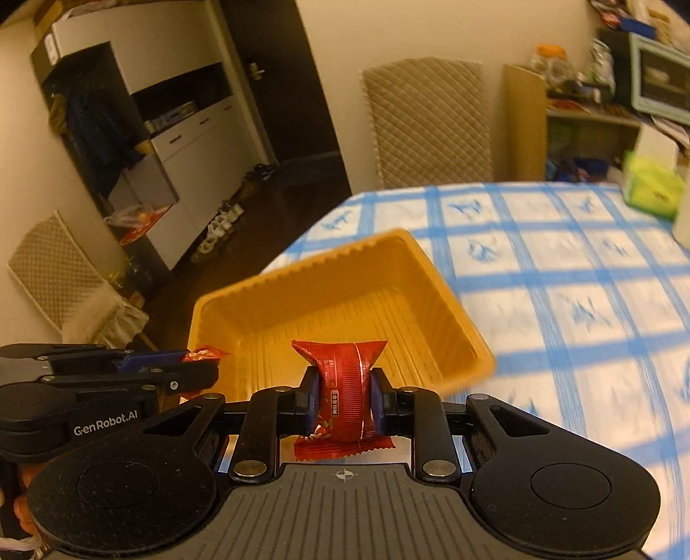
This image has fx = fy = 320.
Pixel 216,215 sits 232.9 centimetres from the camera.
Measured from the camera, pixel 387,127 sits behind pixel 600,204 by 58.6 centimetres.
The camera's distance to pixel 148,58 comes out to 141.9 centimetres.
The 3D distance between pixel 387,127 and pixel 216,215 comes to 175.7 centimetres.
